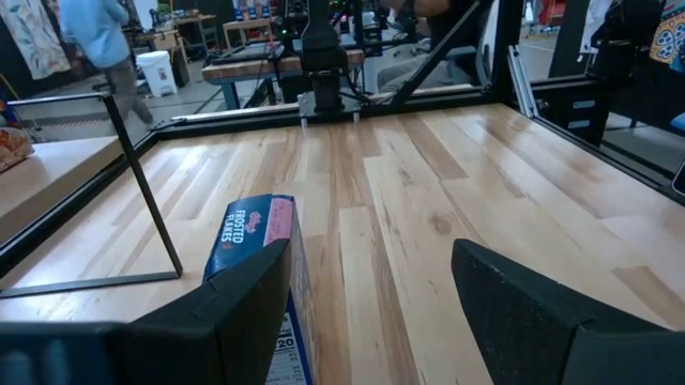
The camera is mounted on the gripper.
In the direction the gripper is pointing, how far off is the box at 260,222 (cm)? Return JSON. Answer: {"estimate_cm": 6.6}
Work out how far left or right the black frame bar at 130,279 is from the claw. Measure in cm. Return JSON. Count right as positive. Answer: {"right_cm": -22.5}
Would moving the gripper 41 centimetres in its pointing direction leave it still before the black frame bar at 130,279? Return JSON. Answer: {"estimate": false}
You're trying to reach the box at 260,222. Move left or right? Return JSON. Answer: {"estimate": "left"}
